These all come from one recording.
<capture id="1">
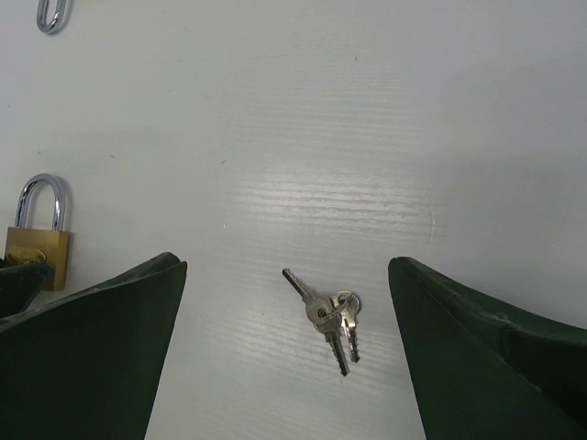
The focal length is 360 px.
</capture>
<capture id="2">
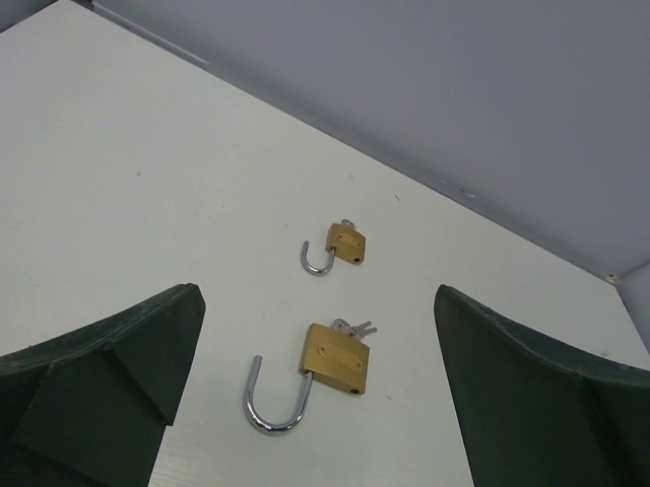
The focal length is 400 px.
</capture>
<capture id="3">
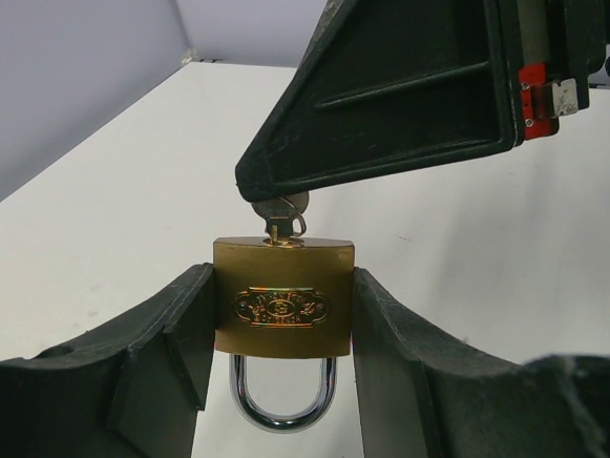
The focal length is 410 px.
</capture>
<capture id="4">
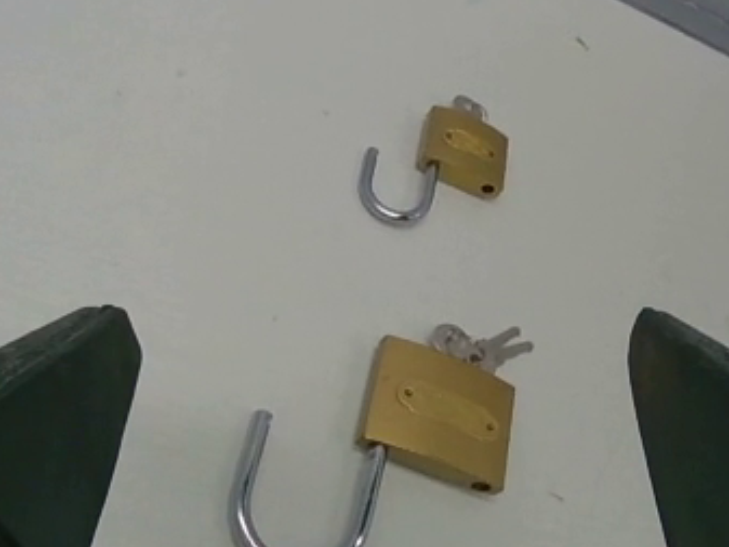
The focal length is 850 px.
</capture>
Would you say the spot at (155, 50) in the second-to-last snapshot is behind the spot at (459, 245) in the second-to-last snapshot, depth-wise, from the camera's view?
Yes
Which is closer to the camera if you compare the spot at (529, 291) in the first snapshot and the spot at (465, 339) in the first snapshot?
spot at (465, 339) in the first snapshot
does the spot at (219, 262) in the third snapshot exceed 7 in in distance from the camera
No
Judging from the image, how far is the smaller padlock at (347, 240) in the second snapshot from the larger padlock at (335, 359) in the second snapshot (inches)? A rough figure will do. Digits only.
6
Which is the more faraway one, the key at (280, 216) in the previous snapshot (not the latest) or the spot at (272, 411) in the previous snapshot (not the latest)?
spot at (272, 411) in the previous snapshot (not the latest)
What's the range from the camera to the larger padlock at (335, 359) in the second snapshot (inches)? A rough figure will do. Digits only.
15
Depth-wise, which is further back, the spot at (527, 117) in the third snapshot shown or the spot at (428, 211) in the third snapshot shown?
spot at (428, 211) in the third snapshot shown
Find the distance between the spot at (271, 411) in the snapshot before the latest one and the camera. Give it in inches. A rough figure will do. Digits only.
11
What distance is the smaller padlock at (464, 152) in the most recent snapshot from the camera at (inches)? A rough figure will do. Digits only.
18
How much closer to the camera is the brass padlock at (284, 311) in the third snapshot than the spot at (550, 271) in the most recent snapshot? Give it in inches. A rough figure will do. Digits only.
13
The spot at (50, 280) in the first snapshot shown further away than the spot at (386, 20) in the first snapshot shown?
Yes
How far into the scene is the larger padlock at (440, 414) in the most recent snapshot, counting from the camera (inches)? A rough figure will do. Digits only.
14
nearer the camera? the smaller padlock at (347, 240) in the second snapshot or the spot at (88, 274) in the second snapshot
spot at (88, 274) in the second snapshot
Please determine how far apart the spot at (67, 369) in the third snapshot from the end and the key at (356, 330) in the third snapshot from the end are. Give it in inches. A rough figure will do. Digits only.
15
